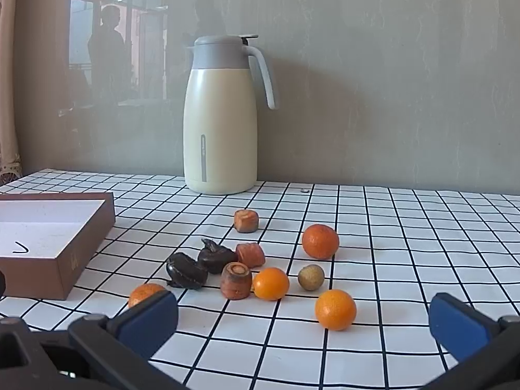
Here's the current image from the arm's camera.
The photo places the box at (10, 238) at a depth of 432 millimeters.
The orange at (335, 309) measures 36 millimeters across.
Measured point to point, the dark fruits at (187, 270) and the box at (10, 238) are 315 millimeters apart.
